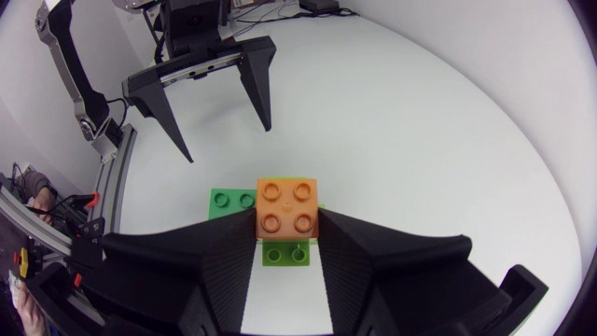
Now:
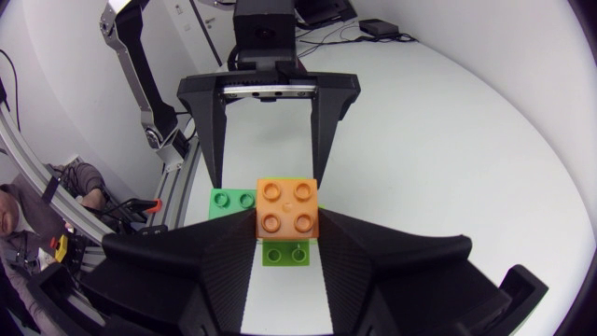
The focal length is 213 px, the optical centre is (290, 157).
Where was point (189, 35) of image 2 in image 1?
[132, 24]
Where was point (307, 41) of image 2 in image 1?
[244, 21]
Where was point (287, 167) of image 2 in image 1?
[214, 143]
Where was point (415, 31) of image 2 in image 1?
[356, 5]
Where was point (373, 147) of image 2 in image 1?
[301, 115]
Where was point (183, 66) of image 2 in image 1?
[125, 57]
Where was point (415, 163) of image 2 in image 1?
[347, 128]
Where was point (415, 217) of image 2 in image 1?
[349, 184]
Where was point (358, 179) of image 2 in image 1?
[285, 148]
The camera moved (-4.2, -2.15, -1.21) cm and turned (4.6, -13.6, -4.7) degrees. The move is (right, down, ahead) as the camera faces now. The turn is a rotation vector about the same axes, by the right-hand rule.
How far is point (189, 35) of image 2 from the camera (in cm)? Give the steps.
Match in image 1: (132, 24)
Lens distortion: too large to triangulate
Estimated depth: about 218.6 cm
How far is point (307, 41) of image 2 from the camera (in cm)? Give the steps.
Match in image 1: (244, 21)
Lens distortion: too large to triangulate
Estimated depth: about 98.7 cm
